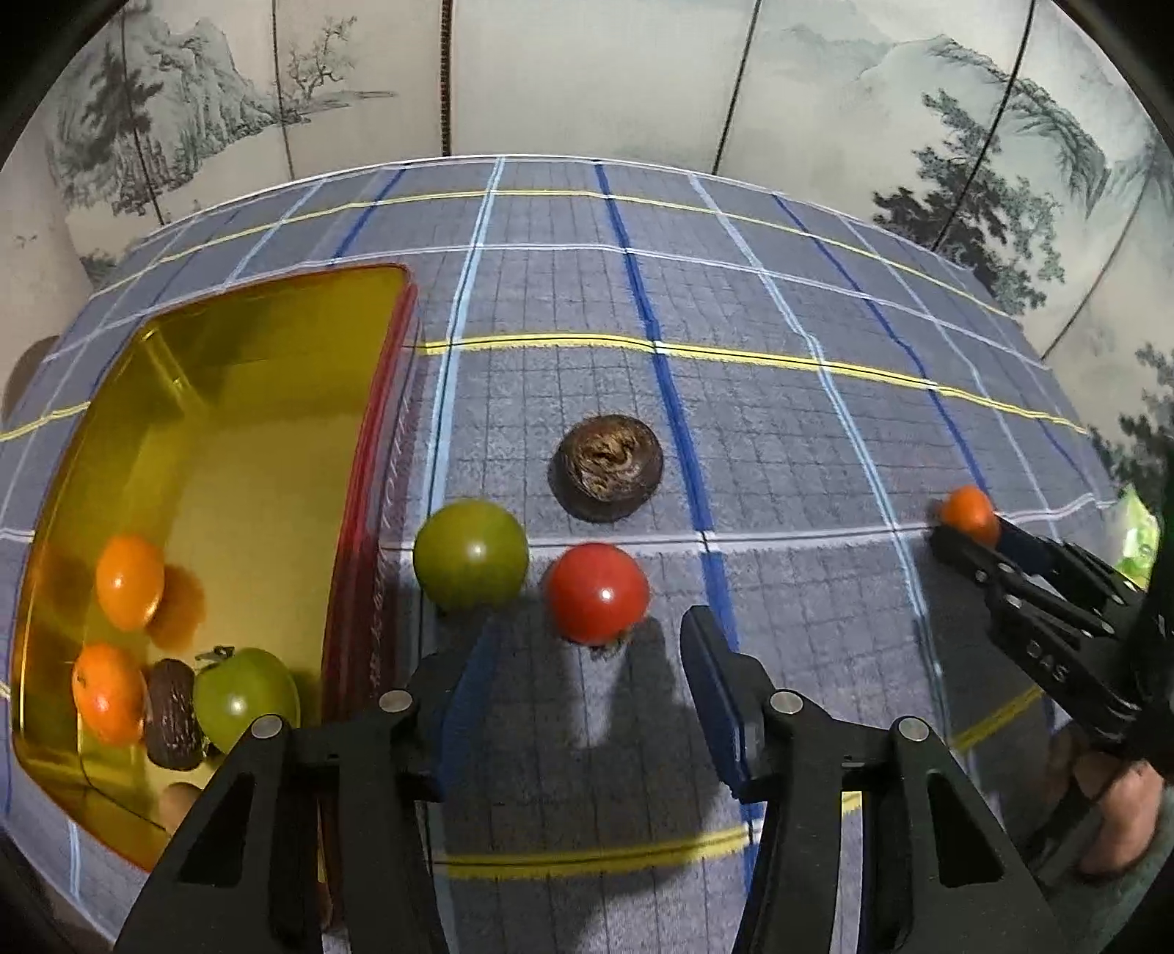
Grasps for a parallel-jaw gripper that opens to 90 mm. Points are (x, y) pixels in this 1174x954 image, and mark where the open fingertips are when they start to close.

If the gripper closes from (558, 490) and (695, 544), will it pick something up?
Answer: No

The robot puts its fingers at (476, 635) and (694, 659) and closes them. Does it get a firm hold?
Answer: No

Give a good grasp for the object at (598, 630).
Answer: [[517, 574], [668, 633]]

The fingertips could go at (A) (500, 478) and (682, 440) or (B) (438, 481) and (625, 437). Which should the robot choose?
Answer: A

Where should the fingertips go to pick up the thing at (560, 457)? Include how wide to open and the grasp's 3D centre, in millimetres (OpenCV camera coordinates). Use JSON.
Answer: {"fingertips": [[525, 456], [683, 497]], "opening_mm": 62, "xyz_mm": [6, -8, 170]}

